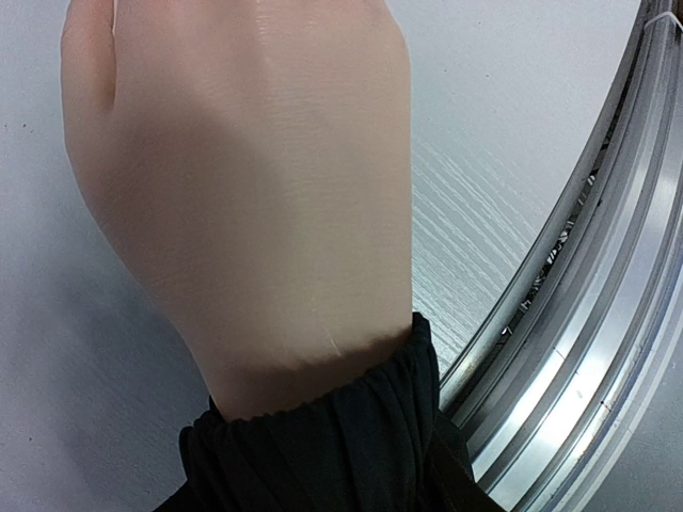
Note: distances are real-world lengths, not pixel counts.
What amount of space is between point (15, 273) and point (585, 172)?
239 millimetres

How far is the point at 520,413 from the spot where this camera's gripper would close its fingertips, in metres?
0.07

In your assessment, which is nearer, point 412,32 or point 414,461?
point 414,461

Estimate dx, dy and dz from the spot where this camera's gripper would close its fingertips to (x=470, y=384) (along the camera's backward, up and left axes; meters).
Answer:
(-0.030, 0.002, -0.052)

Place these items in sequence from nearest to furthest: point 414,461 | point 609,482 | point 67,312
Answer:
point 414,461
point 67,312
point 609,482

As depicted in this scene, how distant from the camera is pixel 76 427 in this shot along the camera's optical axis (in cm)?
9.9

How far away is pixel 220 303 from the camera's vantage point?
64mm

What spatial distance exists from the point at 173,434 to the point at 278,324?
0.08 m

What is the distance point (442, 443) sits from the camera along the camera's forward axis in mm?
65

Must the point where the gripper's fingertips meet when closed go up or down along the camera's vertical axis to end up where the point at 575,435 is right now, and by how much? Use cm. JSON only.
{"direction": "down", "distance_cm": 2.7}

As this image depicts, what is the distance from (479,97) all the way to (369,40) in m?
0.08

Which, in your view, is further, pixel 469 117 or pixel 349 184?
pixel 469 117

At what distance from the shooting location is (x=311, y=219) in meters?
0.06

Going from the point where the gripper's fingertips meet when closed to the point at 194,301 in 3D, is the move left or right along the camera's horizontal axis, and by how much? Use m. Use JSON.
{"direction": "left", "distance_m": 0.026}

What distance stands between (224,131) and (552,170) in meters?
0.14

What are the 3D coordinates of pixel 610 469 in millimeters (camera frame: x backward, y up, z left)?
(-120, -109, -139)

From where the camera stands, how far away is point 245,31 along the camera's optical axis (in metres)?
0.06

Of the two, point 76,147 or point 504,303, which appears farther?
point 504,303

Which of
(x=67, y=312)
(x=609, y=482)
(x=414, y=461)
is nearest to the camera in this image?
(x=414, y=461)

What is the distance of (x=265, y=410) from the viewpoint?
0.07 m

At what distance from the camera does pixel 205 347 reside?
6.7 cm

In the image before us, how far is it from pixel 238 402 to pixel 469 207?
10.1 cm

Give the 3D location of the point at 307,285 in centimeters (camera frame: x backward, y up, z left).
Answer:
(-6.5, -0.6, 0.4)

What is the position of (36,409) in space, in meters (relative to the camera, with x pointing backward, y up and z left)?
(-0.096, -0.060, 0.111)

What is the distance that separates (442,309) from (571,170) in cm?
8.9

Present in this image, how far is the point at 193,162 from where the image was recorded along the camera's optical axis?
0.06 meters

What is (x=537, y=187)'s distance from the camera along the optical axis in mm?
131
